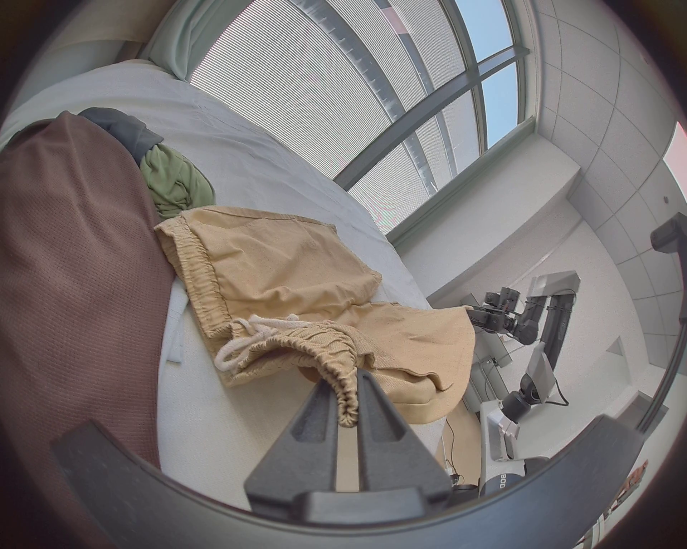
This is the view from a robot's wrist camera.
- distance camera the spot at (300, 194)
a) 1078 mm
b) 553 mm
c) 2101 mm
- b) 553 mm
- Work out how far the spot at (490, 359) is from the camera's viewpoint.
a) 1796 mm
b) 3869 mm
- a) 1796 mm
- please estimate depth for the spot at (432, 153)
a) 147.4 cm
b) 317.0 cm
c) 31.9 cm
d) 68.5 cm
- a) 147.4 cm
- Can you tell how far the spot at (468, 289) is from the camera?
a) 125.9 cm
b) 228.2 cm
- b) 228.2 cm
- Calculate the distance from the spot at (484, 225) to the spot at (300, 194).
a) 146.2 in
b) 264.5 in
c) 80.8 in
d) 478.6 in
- c) 80.8 in
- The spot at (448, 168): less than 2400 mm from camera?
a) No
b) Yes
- b) Yes
